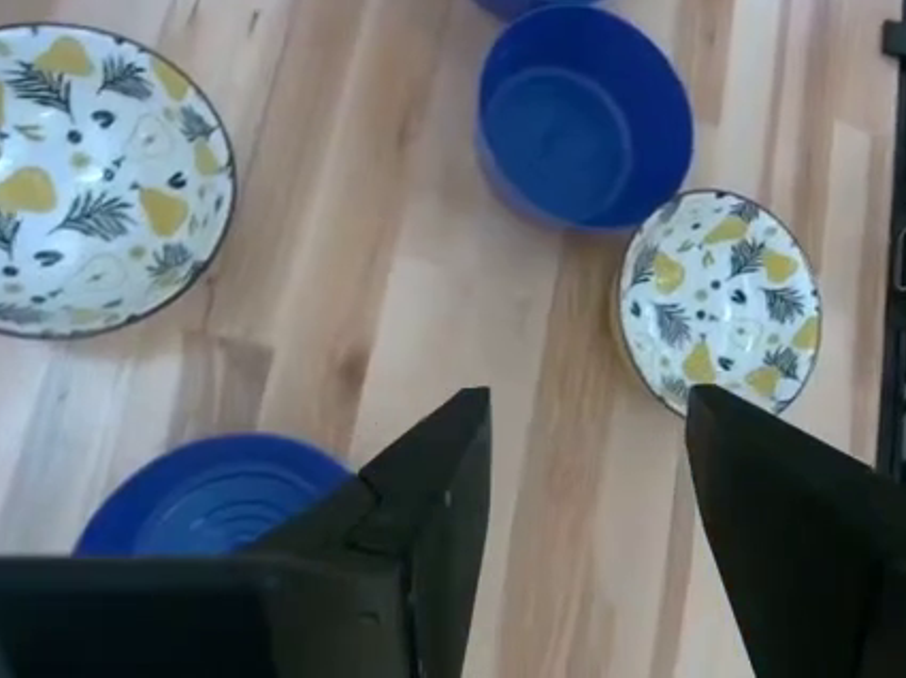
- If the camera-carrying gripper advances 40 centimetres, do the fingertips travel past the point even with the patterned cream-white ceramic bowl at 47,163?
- yes
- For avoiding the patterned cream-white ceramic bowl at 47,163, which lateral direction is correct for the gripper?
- right
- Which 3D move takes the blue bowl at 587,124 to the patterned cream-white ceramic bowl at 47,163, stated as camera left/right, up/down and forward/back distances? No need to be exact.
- 24 centimetres to the left / 4 centimetres down / 11 centimetres back
